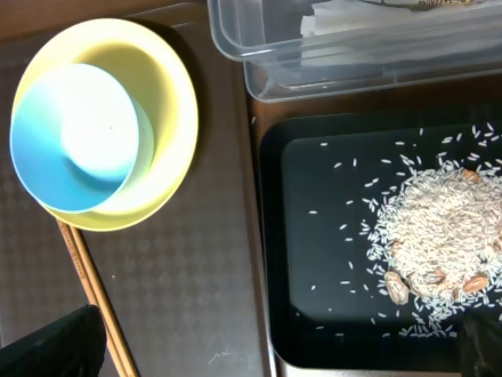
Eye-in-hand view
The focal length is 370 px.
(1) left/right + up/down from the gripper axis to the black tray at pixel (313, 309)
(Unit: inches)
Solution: right: 1.2 inches, down: 5.5 inches
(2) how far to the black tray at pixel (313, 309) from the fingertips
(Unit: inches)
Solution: around 8.9 inches
